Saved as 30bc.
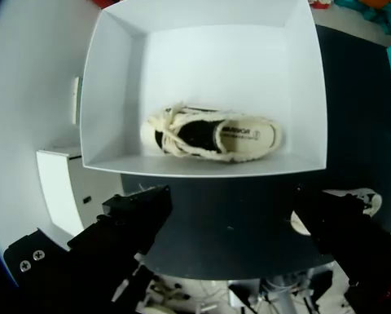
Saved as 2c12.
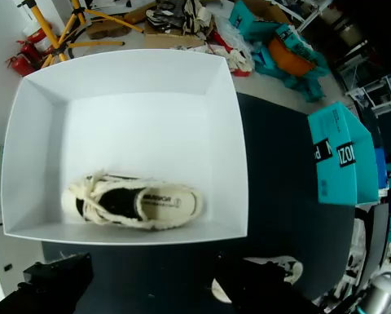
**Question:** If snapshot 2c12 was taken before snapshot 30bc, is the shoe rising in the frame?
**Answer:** yes

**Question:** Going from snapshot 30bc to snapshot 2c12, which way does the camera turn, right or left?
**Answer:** right

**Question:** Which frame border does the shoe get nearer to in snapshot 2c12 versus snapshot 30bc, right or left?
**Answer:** left

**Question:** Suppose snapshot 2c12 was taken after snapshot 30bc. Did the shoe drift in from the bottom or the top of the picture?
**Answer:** the top

